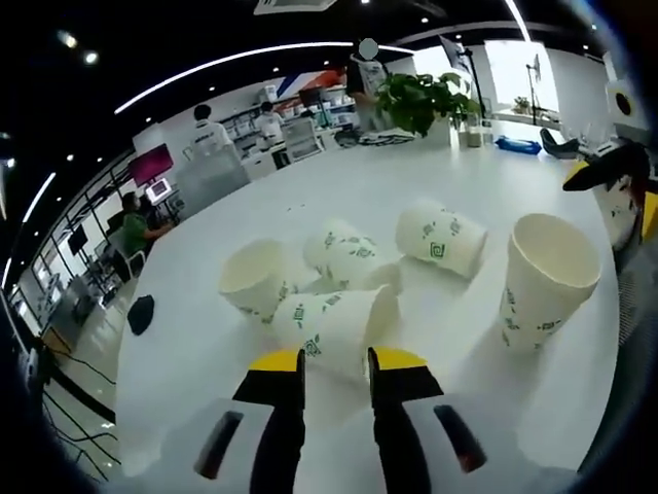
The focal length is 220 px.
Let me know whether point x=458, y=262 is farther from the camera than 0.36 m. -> nope
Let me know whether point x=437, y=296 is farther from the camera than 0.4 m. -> nope
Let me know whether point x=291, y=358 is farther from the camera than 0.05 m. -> yep
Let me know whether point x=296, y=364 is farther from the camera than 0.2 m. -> nope
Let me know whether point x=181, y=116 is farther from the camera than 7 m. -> nope
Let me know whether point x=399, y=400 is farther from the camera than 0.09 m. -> nope
